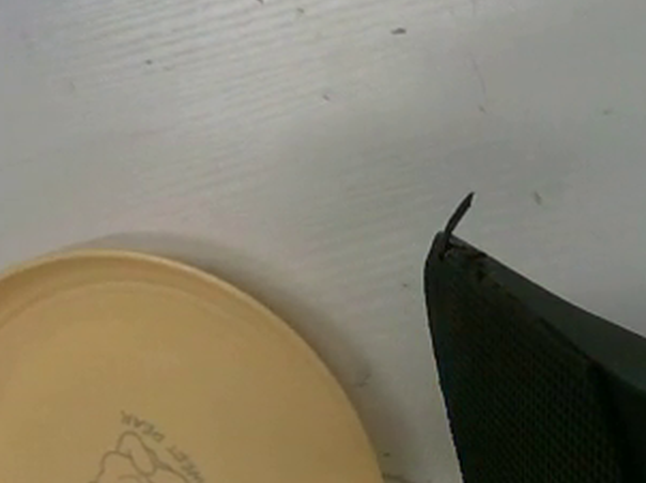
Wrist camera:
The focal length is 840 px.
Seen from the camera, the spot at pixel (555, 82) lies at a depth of 11 inches.
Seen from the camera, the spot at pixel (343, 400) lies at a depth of 12 inches.
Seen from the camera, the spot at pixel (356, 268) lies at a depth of 12 inches.
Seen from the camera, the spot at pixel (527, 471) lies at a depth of 4 inches.
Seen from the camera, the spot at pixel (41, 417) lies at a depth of 13 inches.
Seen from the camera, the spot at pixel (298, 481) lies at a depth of 13 inches.
